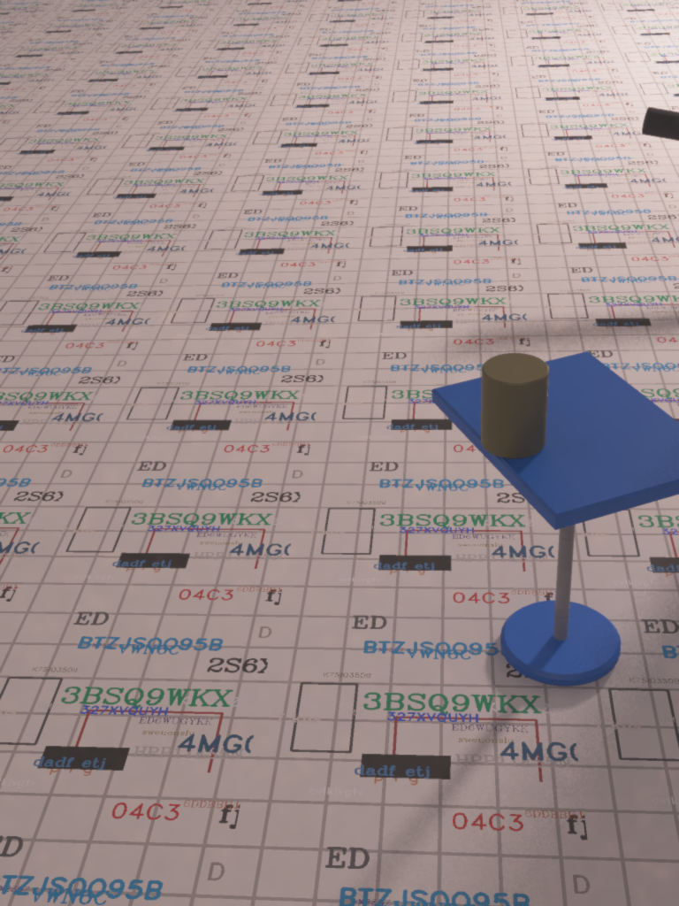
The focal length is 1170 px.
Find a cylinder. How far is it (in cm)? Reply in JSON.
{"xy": [514, 405], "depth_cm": 49.0}
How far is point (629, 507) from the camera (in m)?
0.48
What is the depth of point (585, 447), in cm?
51.0
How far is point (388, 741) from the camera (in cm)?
55.0
